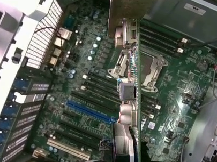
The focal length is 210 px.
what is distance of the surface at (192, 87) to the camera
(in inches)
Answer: around 16.0 in
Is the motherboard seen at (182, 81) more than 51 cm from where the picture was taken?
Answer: no
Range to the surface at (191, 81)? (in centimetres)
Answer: around 40.8 cm
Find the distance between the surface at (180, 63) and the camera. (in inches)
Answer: around 16.1 in
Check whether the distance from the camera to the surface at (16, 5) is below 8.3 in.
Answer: no
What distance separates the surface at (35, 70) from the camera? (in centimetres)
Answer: around 35.5 cm
